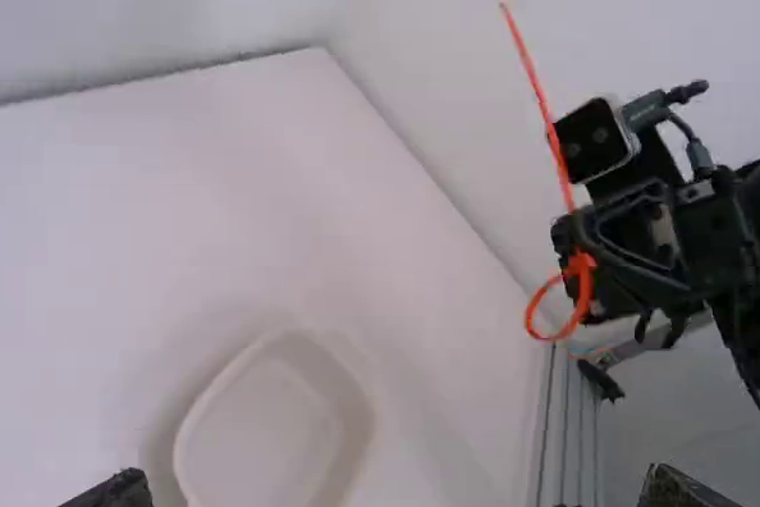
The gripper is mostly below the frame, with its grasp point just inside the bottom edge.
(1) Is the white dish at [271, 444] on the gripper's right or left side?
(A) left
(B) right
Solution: (A)
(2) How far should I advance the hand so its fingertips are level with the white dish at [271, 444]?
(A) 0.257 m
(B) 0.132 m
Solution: (A)
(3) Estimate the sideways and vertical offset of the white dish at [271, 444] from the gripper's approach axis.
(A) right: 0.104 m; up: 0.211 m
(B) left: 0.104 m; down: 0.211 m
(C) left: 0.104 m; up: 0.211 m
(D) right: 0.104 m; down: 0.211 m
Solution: (B)
